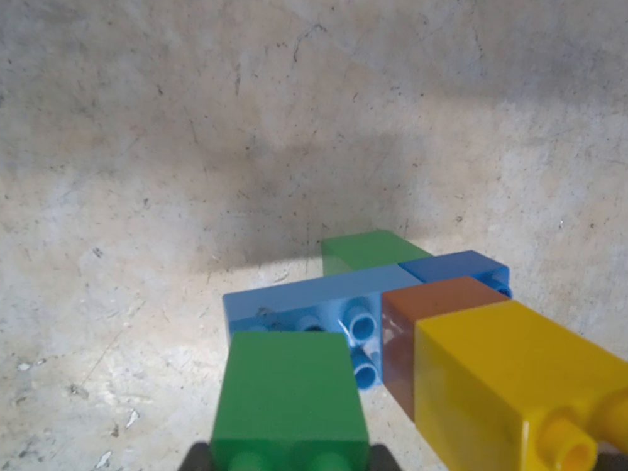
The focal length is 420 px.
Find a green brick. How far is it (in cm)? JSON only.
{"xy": [289, 431], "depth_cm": 7.7}
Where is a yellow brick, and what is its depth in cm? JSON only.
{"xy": [520, 392], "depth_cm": 7.9}
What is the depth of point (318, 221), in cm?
18.2
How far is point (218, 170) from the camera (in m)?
0.167
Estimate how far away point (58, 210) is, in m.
0.156
